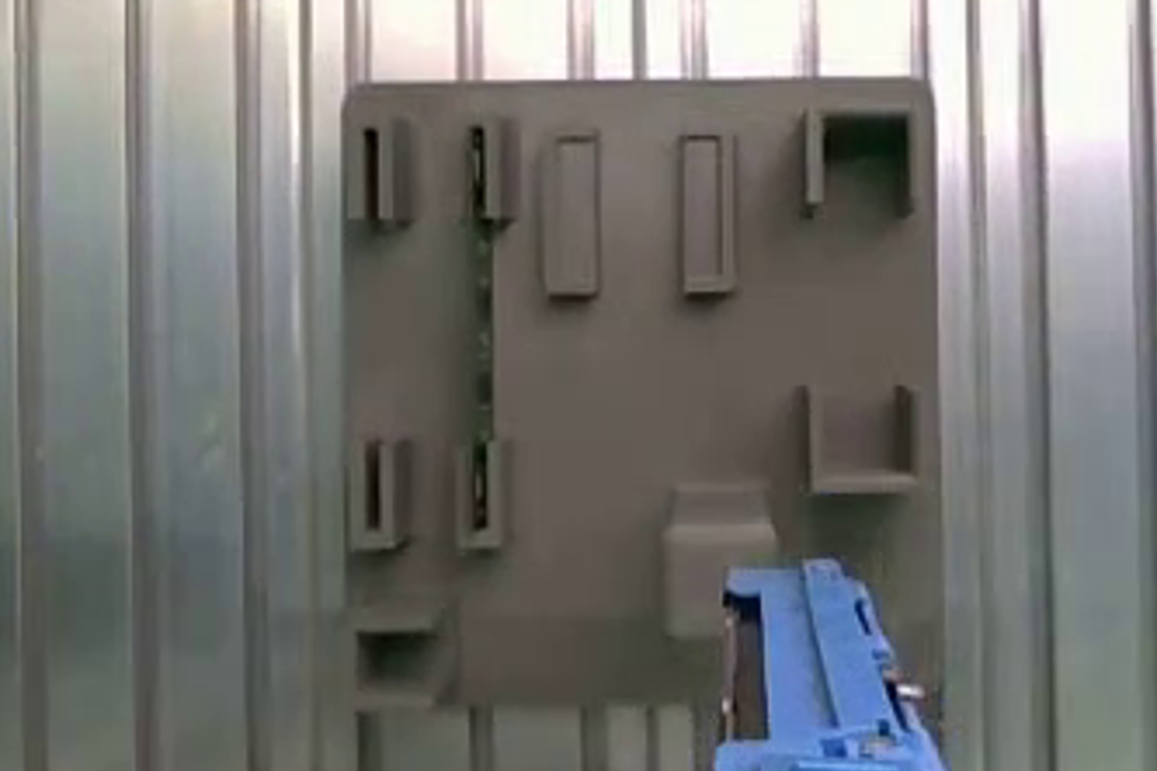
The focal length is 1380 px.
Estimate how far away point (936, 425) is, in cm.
47.4
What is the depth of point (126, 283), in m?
0.48
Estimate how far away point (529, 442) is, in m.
0.47
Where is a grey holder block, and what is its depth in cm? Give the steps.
Location: (717, 519)
Edges: (661, 560), (776, 560)
Span in pixels = 776 - 661 = 115 px
True span ≈ 2.8 cm
Distance = focal length * true span / span in pixels = 1380 * 2.8 / 115 = 33.6 cm
